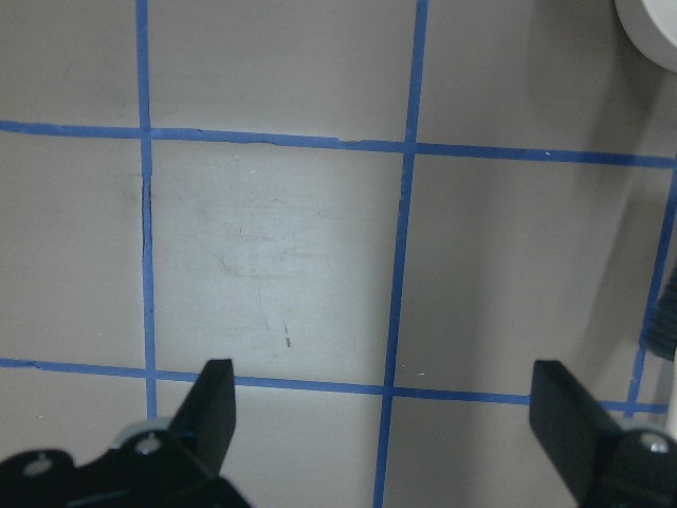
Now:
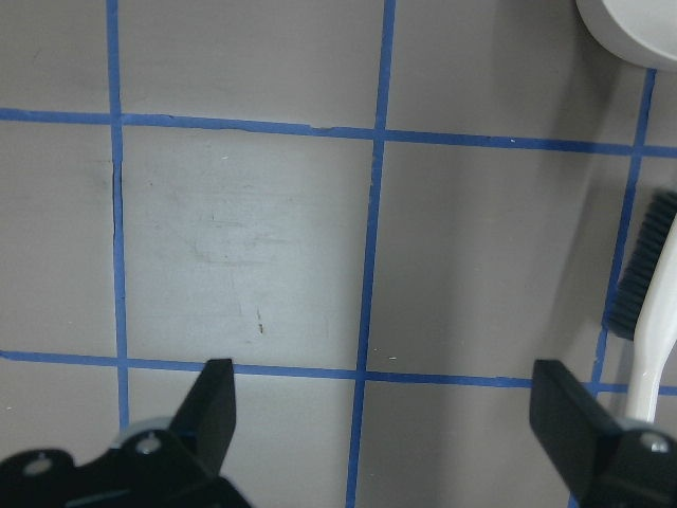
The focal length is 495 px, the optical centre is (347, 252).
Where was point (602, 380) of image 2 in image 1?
[639, 400]
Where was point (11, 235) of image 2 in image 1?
[43, 248]
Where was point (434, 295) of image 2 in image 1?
[464, 311]
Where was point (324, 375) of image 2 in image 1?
[351, 390]
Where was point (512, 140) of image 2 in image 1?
[547, 152]
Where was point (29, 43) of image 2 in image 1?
[61, 59]
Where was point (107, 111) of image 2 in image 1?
[137, 126]
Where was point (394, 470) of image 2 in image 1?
[421, 487]
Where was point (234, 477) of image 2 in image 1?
[260, 490]
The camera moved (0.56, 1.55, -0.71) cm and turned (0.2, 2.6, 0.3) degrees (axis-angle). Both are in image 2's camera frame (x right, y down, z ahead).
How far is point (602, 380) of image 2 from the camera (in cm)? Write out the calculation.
Match in image 1: (639, 400)
Lens distortion: small
Corrected for the turn = (639, 400) rotated by (-0.2, -2.6, -0.3) degrees = (611, 397)
Shift in y = 397 - 380 = 17 px
Pixels from centre = 397 - 252 = 145 px
Depth = (focal length * move down - pixels from centre * move ahead) / shift = (495 * 1.55 - 145 * (-0.71)) / 17 = (767.25 - (-102.95)) / 17 = 870.2 / 17 = 51.2 cm
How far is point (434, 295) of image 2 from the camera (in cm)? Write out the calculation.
Match in image 1: (464, 311)
Lens distortion: small
Corrected for the turn = (464, 311) rotated by (-0.2, -2.6, -0.3) degrees = (441, 312)
Shift in y = 312 - 295 = 17 px
Pixels from centre = 312 - 252 = 60 px
Depth = (focal length * move down - pixels from centre * move ahead) / shift = (495 * 1.55 - 60 * (-0.71)) / 17 = (767.25 - (-42.6)) / 17 = 809.85 / 17 = 47.6 cm
